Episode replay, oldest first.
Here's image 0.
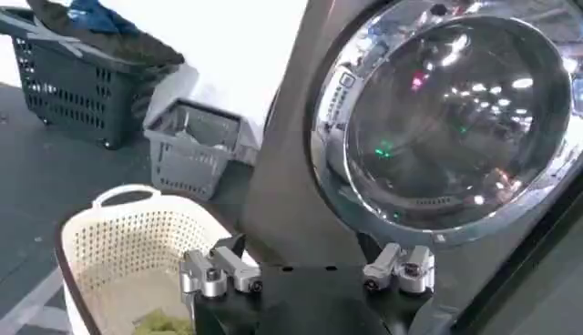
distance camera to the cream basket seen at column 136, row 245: 0.668 meters
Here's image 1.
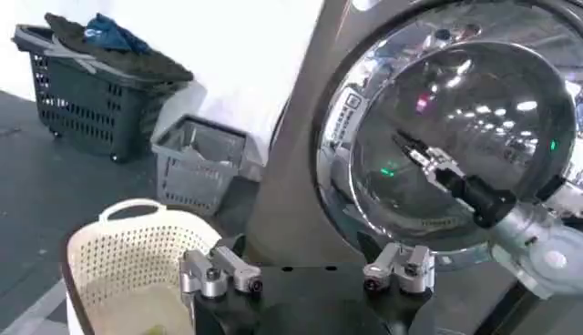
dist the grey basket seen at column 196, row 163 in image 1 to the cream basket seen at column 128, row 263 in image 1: 0.347 meters
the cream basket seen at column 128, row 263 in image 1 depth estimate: 0.647 meters
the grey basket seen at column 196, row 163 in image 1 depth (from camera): 0.906 meters
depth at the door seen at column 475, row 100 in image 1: 0.585 meters
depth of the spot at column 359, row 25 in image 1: 0.518 meters
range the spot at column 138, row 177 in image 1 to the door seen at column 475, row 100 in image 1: 1.054 meters
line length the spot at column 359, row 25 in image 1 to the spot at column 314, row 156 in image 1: 0.248 meters
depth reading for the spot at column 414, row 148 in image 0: 0.657 meters
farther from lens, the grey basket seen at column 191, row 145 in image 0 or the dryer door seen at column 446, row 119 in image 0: The grey basket
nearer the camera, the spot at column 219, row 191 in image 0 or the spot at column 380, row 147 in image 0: The spot at column 380, row 147 in image 0
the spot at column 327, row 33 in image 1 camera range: 0.531 meters
